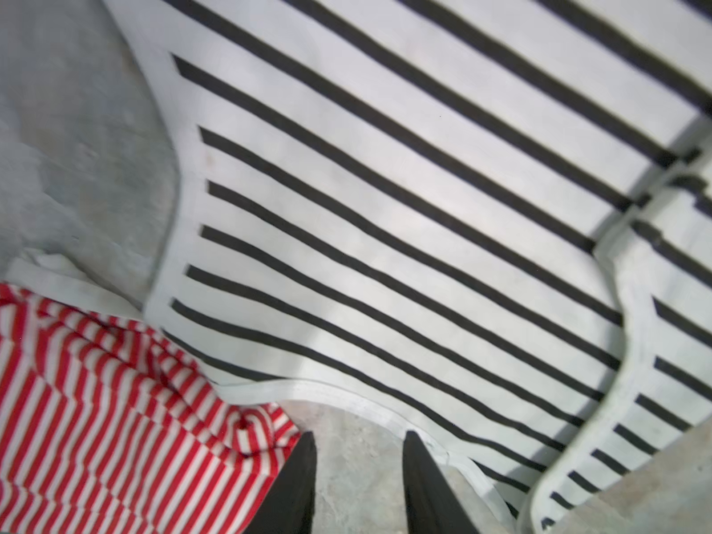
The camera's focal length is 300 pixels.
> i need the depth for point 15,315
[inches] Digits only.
5.7
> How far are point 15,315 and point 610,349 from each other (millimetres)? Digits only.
286
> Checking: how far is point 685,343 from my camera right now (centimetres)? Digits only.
13.6
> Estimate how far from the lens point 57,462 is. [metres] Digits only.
0.180
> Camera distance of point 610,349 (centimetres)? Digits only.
14.1
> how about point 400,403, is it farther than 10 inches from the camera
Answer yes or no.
No.
